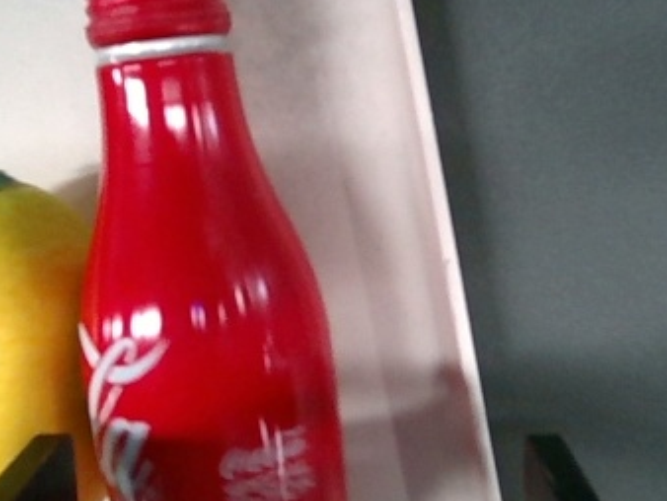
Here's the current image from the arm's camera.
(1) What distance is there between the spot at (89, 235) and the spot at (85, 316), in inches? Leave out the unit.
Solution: 1.1
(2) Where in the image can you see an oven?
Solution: Not in view.
